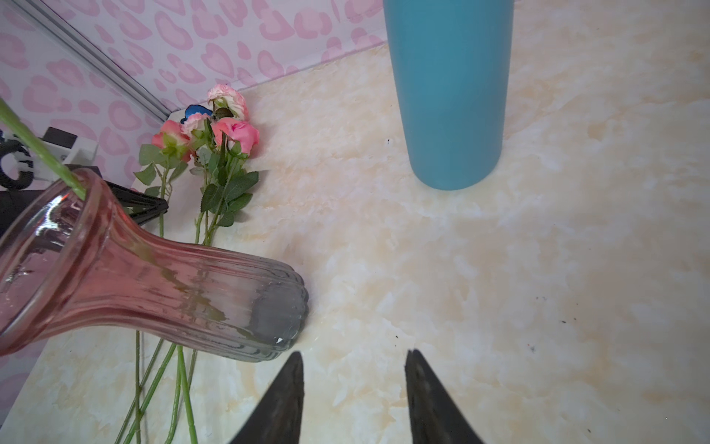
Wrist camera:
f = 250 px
Q1. Give me the fingertip distance to the blue vase.
(A) 55 millimeters (B) 177 millimeters (C) 30 millimeters (D) 98 millimeters
A1. B

Q2. distance left right from fingers to the pink rose at (237, 130)?
(A) 185 millimeters to the right (B) 185 millimeters to the left
A2. B

Q3. what's the forward distance to the pink rose at (237, 130) from the fingertips along the tool axis
(A) 1335 millimeters (B) 372 millimeters (C) 705 millimeters (D) 197 millimeters
A3. B

Q4. Gripper vs the pink rose at (237, 130) in the camera picture: move up or move down to point straight at it?
(A) up (B) down
A4. A

